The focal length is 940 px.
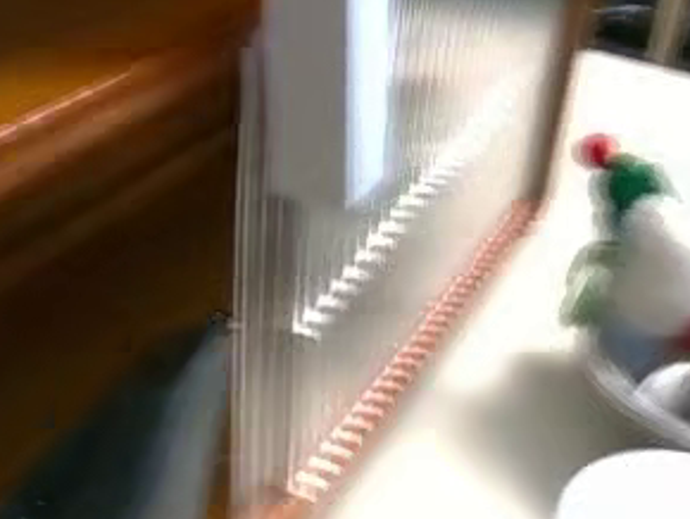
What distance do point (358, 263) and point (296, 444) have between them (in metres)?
0.054

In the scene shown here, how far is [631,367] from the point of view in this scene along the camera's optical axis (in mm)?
321

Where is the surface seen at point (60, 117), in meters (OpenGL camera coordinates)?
(-0.044, 0.022, -0.151)

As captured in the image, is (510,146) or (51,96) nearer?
(51,96)

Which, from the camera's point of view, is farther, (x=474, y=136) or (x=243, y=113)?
(x=474, y=136)

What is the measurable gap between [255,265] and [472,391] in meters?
0.124

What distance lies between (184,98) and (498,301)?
0.200 meters

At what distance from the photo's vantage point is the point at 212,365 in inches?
4.20

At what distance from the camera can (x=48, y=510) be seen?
0.080m

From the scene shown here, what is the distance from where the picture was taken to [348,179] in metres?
0.196

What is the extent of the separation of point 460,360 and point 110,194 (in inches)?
7.01

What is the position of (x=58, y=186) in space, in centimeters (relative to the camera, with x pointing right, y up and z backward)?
(-4.5, 1.1, -15.5)

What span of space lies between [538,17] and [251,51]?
0.194 metres

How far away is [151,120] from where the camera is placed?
0.550 ft

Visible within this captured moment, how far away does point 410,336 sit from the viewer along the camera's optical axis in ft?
1.074

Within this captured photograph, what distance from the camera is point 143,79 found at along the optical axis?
0.537 feet

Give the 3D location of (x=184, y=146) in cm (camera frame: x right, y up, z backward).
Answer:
(-3.0, 2.1, -18.2)

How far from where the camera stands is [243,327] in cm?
21.4

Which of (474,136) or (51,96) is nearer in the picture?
(51,96)

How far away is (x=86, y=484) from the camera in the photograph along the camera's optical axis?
83 millimetres
